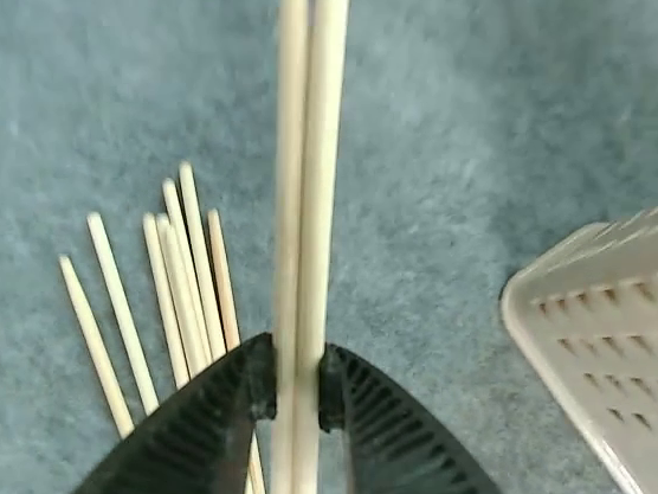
The camera's distance to the spot at (x=85, y=289) is greater than its distance to the spot at (x=115, y=470) by 143 mm.
The straight-line distance between the basket seen at (x=627, y=337) and the spot at (x=4, y=230) is 241 mm.
From the viewpoint of this photo, the basket seen at (x=627, y=337) is 163 mm away.
The distance between the camera and the spot at (x=546, y=129) comes out to 258 mm.
